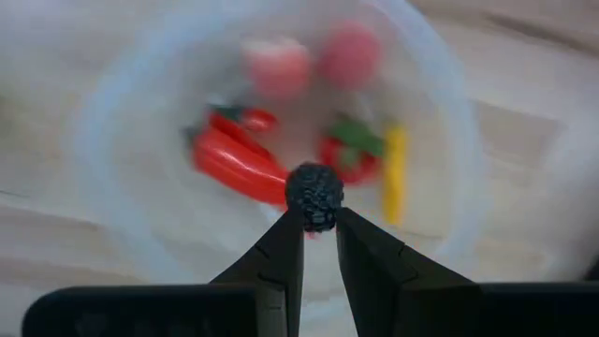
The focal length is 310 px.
**Question:** Distance of the red pepper from the lens? Answer in a sentence.
**Answer:** It's about 6.1 inches away.

**Question:** In this picture, how far from the camera is the tupperware? Tell me briefly.
**Answer:** 7.1 inches.

**Question:** Width across the small dark bumpy berry, please. Tell me briefly.
**Answer:** 0.8 inches wide.

**Question:** What's the camera's distance to the small dark bumpy berry? Tell me briefly.
**Answer:** About 4.4 inches from the camera.

